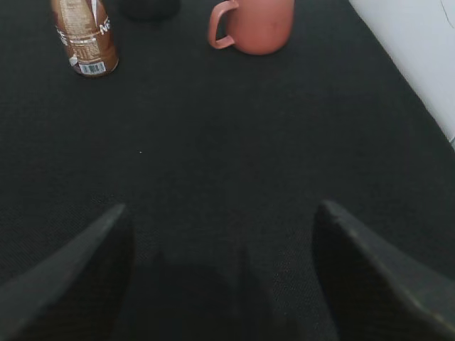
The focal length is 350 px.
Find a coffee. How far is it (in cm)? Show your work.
Pixel: (84, 37)
Endpoints: (62, 41), (110, 30)
Span in pixels = √((110 - 62)² + (41 - 30)²) = 49 px
Actual span ≈ 5.3 cm
Distance from the camera = focal length × actual span / span in pixels = 350 × 5.3 / 49 = 37.9 cm
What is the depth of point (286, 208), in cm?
32.5
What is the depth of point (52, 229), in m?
0.310
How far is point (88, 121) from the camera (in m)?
0.375
